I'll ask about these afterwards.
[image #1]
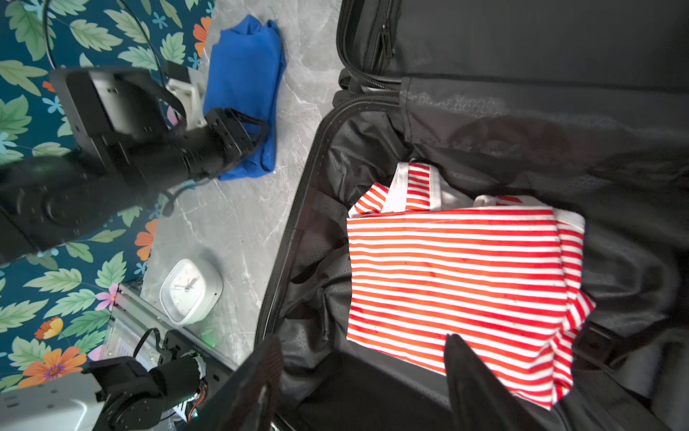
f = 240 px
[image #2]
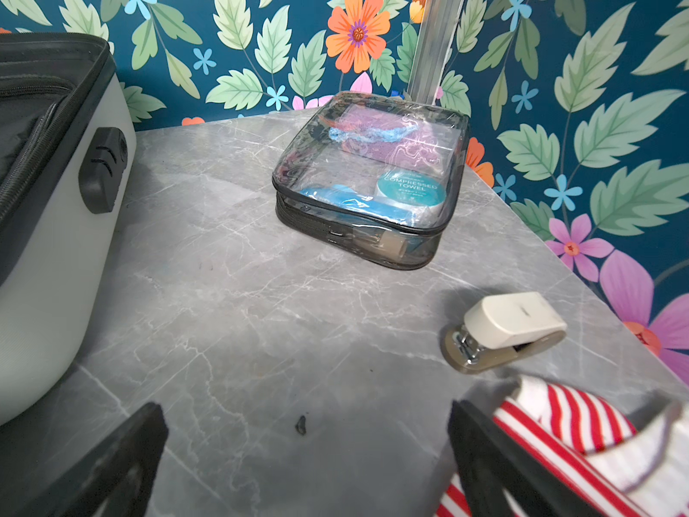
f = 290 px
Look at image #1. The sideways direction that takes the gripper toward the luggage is right.
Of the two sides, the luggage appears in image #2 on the left.
